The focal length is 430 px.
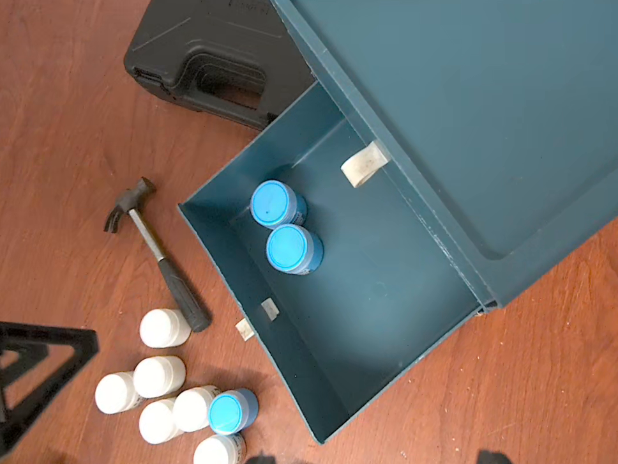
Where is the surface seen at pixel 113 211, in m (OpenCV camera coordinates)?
(-0.202, -0.019, 0.505)

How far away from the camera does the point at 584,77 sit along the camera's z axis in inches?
6.50

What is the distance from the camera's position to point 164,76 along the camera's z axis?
441 mm

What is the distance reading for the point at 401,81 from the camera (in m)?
0.193

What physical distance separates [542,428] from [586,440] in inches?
1.39

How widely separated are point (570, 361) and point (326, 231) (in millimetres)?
233

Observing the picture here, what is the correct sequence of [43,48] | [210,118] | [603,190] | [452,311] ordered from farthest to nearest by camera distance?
[43,48] > [210,118] > [452,311] > [603,190]

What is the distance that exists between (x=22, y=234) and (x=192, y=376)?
26.4cm

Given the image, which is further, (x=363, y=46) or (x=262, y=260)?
(x=262, y=260)

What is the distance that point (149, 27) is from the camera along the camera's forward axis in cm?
45.8

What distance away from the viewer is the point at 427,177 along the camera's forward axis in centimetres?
18.0

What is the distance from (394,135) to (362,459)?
294 mm

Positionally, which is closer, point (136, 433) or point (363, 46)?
point (363, 46)

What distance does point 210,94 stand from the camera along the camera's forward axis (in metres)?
0.450

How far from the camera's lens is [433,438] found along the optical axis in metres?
0.358

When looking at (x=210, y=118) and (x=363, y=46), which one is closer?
(x=363, y=46)

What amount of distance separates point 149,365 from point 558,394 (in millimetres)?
366

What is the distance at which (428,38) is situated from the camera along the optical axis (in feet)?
0.633

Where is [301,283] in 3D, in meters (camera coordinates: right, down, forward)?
(-0.003, 0.041, 0.370)

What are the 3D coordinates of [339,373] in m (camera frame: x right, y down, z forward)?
(0.027, 0.106, 0.345)

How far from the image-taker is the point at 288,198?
1.115 ft

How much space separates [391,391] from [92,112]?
449mm

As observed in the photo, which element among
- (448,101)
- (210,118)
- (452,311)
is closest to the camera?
(448,101)
